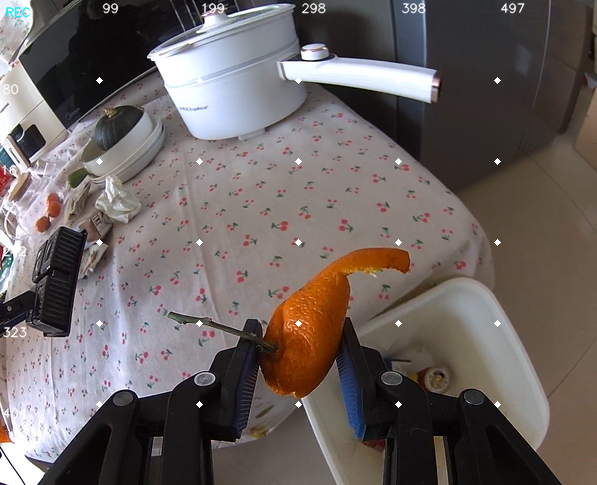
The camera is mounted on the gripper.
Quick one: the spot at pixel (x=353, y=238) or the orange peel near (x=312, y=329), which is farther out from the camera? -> The spot at pixel (x=353, y=238)
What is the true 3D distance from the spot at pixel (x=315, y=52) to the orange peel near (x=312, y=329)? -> 313 mm
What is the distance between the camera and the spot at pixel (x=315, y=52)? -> 242 mm
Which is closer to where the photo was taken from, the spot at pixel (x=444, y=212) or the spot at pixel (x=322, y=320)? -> The spot at pixel (x=322, y=320)
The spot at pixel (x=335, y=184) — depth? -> 272 mm
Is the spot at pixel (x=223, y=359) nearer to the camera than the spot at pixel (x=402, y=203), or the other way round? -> The spot at pixel (x=223, y=359)
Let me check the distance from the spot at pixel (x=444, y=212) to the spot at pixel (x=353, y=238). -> 107 mm
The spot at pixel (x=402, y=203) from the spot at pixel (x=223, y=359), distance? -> 230 mm
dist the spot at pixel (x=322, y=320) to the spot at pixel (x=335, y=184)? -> 205 mm
